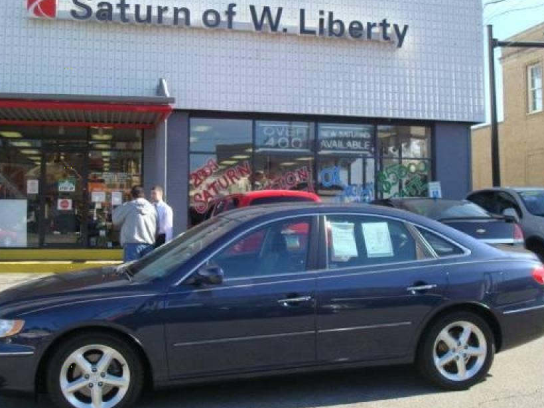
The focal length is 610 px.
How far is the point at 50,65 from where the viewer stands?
42.2 feet

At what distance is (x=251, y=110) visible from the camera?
13.7 meters

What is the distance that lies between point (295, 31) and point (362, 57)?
5.72 ft

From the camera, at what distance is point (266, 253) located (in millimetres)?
4705

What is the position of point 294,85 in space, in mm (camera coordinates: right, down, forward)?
(510, -2726, 14027)

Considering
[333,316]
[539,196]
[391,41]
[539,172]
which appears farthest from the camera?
[539,172]

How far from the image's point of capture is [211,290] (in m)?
4.43

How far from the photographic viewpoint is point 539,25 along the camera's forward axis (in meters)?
30.0

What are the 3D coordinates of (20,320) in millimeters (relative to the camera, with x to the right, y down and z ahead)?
(-1712, 795, 4201)

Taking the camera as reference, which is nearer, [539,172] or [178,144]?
[178,144]

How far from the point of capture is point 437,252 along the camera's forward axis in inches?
199

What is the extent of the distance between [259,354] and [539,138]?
95.1 feet

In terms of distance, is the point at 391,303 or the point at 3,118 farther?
the point at 3,118

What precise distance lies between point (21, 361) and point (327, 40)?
11.6 metres

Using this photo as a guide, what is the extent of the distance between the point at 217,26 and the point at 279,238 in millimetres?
9703

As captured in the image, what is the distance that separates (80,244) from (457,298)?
10.3 m

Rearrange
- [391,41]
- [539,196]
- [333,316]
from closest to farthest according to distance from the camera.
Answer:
[333,316], [539,196], [391,41]

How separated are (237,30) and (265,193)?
18.7 feet

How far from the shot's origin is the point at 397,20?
1471cm

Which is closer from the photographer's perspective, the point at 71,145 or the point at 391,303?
the point at 391,303

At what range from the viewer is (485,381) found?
17.1 feet

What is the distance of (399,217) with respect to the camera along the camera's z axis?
16.8ft

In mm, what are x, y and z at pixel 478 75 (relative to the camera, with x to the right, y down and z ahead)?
(5132, -3181, 15178)
